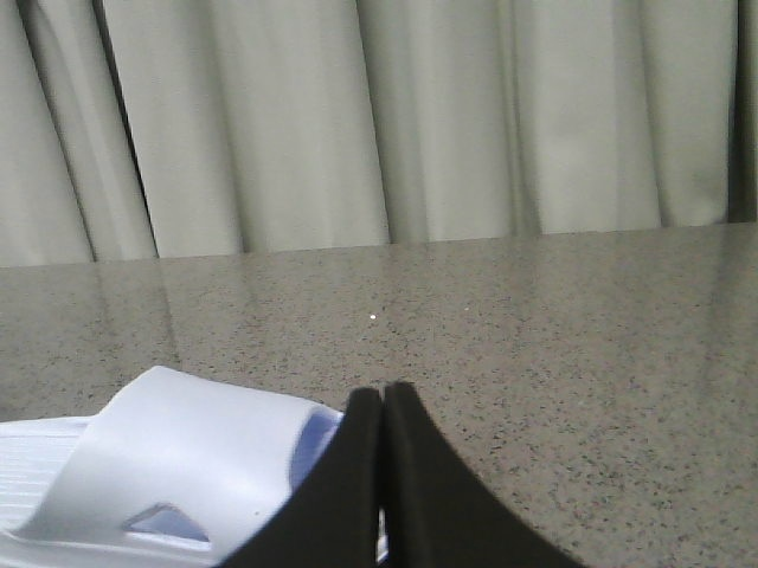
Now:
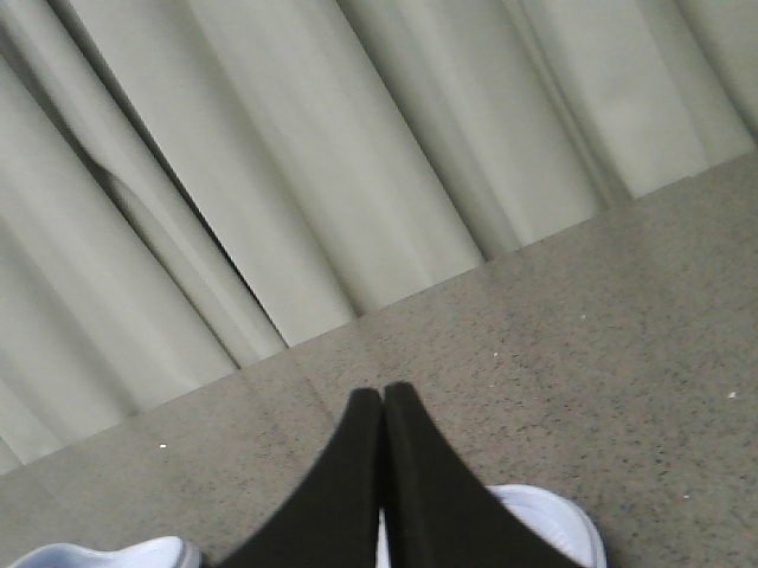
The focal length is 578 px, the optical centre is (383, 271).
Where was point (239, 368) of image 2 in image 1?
[96, 260]
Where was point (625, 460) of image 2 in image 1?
[465, 430]
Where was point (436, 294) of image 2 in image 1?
[332, 255]
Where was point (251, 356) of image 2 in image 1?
[114, 253]
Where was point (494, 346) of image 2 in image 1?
[374, 310]
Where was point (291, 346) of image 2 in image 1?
[163, 257]
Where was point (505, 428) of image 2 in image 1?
[358, 377]
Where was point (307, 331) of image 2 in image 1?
[185, 249]
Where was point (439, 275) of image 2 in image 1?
[342, 239]
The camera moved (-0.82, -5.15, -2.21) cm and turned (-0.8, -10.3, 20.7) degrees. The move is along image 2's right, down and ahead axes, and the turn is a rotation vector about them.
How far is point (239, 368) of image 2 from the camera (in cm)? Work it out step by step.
Same point in image 1: (96, 260)
Lens distortion: small
Corrected for the turn = (96, 260) rotated by (0.8, 10.3, -20.7) degrees = (226, 331)
Parallax in y = 331 - 368 = -37 px
Pixels from centre = 331 - 271 = 60 px
Depth = (focal length * move down - pixels from centre * move ahead) / parallax = (578 * (-5.15) - 60 * (-2.21)) / (-37) = (-2976.7 - (-132.6)) / (-37) = -2844.1 / (-37) = 76.9 cm
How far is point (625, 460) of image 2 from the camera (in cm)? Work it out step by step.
Same point in image 1: (465, 430)
Lens distortion: small
Corrected for the turn = (465, 430) rotated by (0.8, 10.3, -20.7) degrees = (625, 369)
Parallax in y = 369 - 460 = -91 px
Pixels from centre = 369 - 271 = 98 px
Depth = (focal length * move down - pixels from centre * move ahead) / parallax = (578 * (-5.15) - 98 * (-2.21)) / (-91) = (-2976.7 - (-216.58)) / (-91) = -2760.12 / (-91) = 30.3 cm
